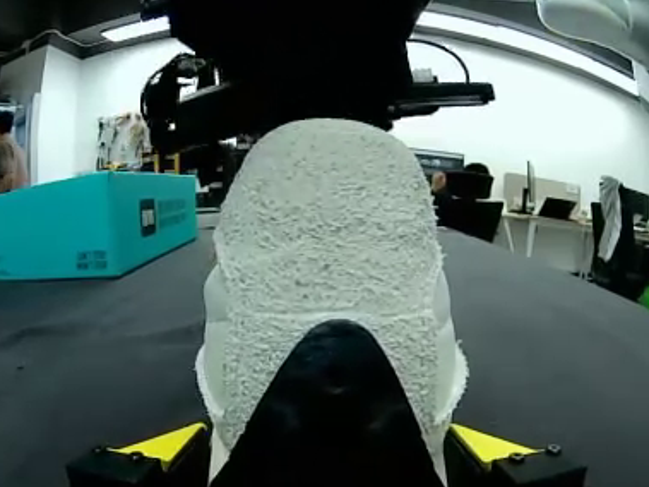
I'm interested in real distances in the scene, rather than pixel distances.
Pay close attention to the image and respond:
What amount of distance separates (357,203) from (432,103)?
0.073 meters

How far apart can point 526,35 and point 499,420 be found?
3644 millimetres

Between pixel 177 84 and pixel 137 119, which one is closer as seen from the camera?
pixel 177 84

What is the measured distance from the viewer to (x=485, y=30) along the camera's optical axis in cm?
267.3

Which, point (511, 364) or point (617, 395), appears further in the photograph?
point (511, 364)

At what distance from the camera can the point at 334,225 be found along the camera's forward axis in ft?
0.295

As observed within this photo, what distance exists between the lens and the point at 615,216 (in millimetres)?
1974

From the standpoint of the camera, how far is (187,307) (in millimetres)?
311

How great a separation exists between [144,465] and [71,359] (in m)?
0.193

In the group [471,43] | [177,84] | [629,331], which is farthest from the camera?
[471,43]

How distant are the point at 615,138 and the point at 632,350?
4520 mm

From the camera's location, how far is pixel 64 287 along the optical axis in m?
0.379

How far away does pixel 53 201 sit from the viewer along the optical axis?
0.395m

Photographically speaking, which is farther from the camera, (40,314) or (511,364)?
(40,314)

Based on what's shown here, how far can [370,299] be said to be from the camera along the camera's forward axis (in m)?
0.086

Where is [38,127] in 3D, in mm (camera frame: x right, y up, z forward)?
(-2654, 1202, 2488)

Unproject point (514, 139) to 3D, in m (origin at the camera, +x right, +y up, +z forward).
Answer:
(1.861, 1.086, 3.149)

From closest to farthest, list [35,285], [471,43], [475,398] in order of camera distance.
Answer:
1. [475,398]
2. [35,285]
3. [471,43]

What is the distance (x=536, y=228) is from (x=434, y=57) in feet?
6.295

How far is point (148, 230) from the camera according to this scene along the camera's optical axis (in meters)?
0.516

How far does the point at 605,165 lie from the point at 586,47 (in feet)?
4.556

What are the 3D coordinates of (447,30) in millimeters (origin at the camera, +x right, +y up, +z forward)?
(1125, 2049, 2845)

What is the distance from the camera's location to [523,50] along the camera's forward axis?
292.0 cm
